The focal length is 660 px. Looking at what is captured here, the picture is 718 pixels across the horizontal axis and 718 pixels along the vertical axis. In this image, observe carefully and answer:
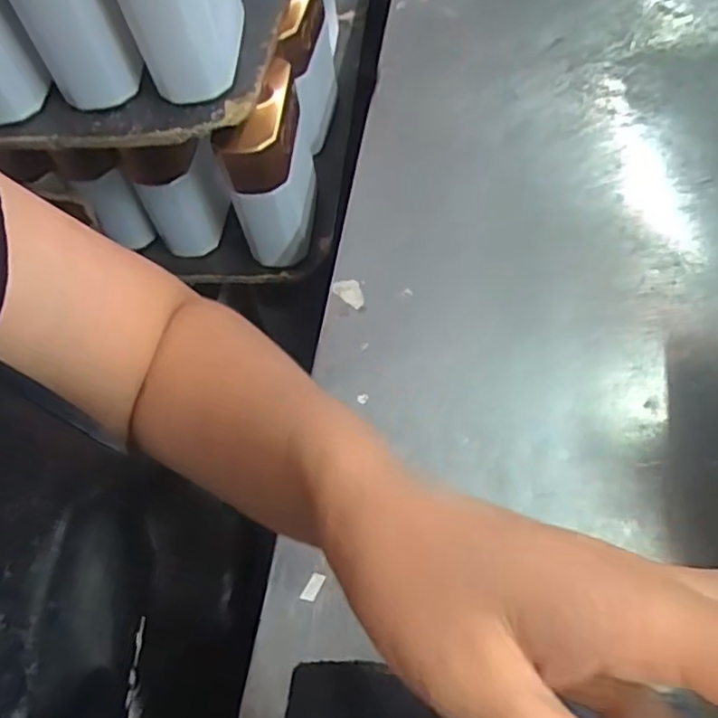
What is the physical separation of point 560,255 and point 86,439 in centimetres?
30.0

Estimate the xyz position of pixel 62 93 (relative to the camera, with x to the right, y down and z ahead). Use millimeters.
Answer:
(-199, -179, 444)

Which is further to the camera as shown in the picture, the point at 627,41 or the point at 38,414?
the point at 627,41

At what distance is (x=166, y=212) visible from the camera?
56.0 cm

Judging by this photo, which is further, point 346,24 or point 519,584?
point 346,24

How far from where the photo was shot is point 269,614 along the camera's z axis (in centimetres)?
32.6

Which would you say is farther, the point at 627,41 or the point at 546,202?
the point at 627,41

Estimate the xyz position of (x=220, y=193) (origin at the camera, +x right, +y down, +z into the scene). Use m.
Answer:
(-0.118, -0.141, 0.563)

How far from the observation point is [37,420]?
234 millimetres

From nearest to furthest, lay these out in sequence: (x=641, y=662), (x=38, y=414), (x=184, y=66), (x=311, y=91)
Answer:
1. (x=641, y=662)
2. (x=38, y=414)
3. (x=184, y=66)
4. (x=311, y=91)

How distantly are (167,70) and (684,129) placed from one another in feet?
1.138

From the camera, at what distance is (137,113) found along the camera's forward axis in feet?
1.496

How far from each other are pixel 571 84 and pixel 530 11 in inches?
4.07

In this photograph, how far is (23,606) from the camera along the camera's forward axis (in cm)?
21.2

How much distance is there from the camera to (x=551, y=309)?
40.2 cm

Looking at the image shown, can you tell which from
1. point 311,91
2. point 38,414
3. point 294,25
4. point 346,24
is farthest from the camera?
point 346,24

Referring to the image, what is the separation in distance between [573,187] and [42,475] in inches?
14.14

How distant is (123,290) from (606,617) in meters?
0.230

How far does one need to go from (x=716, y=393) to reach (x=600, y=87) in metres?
0.236

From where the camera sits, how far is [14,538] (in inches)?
8.44

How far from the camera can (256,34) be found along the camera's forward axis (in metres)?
0.468

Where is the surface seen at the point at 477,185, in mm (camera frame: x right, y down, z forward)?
(82, -119, 454)

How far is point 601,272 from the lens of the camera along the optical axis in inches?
15.97
